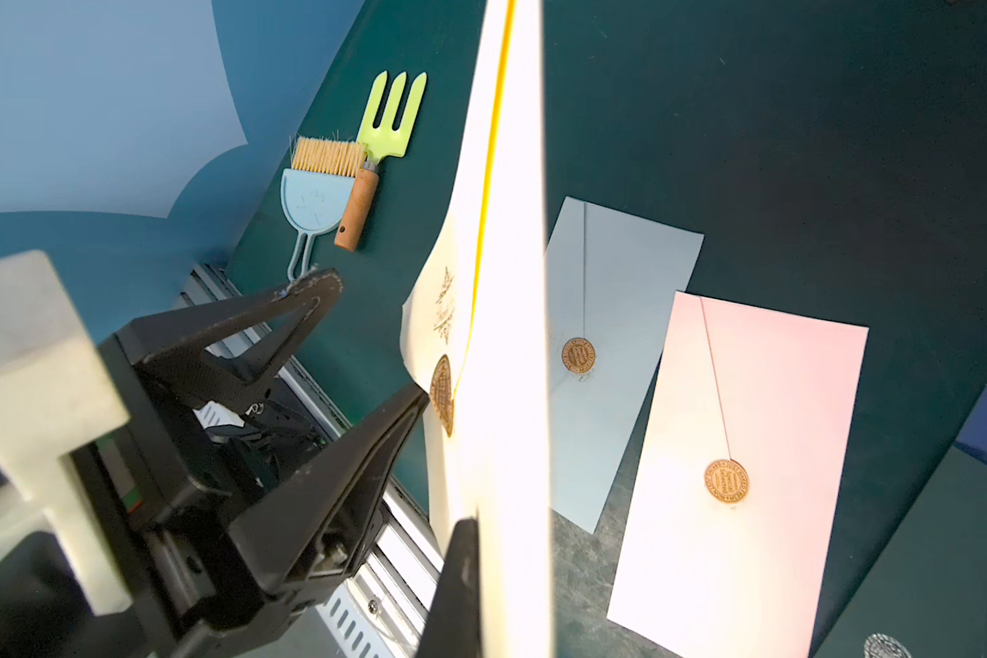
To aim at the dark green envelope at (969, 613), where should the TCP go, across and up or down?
In the plane normal to the approach direction, the tool must move to align with the dark green envelope at (969, 613) by 26.6 cm right and 15.7 cm down.
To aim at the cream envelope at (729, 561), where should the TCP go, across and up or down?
In the plane normal to the approach direction, the tool must move to align with the cream envelope at (729, 561) by 16.9 cm right and 18.3 cm down.
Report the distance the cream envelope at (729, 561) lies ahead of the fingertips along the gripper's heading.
The fingertips would draw level with the cream envelope at (729, 561) after a forward move of 12.4 cm.
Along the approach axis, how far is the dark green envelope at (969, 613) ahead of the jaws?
Measured along the approach axis, the fingertips are short of the dark green envelope at (969, 613) by 7.9 cm.
